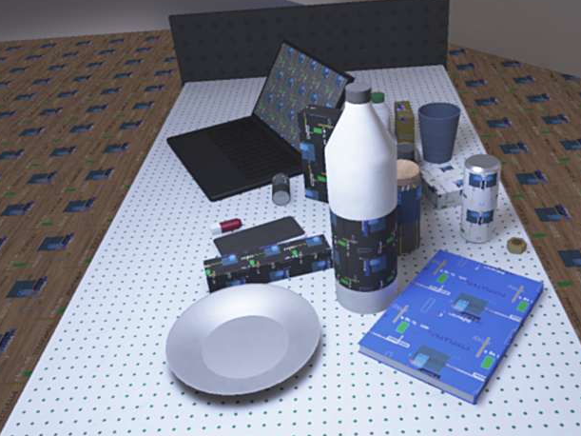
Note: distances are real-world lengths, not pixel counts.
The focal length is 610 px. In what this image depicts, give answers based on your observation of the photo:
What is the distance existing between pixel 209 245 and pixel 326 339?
0.299 meters

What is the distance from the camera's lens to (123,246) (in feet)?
3.378

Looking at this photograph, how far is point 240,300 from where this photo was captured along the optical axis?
2.818 feet

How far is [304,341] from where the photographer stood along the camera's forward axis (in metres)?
0.778

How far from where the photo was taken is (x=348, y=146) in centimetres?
70.4

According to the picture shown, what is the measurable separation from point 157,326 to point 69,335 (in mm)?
121

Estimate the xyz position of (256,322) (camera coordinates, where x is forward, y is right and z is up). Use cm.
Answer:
(83.3, -4.6, -14.2)

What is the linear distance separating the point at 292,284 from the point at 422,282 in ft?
0.626

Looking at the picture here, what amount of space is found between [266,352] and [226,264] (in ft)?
0.546

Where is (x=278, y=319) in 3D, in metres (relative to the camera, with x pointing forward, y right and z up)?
(0.831, -0.017, -0.138)

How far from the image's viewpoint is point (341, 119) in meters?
0.713

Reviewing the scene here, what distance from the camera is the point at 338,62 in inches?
63.73

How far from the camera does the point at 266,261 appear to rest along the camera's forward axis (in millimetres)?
891

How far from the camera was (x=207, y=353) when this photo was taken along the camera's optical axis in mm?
793

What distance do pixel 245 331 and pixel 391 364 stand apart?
20.1cm

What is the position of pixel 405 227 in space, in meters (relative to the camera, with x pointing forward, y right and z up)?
(0.892, 0.171, -0.013)

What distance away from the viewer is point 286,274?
0.905m
